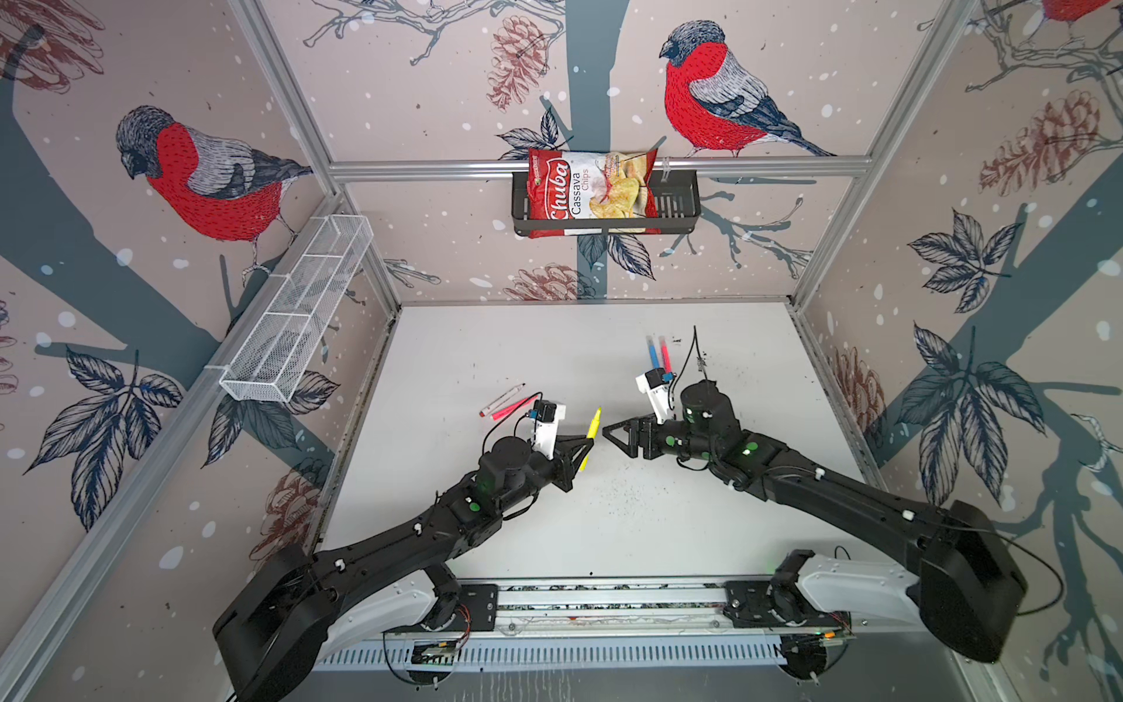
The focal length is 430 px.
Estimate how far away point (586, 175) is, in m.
0.874
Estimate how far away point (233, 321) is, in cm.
71.1
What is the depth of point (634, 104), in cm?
88.6
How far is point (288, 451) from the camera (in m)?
0.838
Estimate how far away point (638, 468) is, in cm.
91.3
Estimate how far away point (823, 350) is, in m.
1.171
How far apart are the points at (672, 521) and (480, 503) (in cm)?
42.1
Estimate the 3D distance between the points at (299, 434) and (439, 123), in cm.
71.1
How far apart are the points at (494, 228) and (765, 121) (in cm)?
66.6
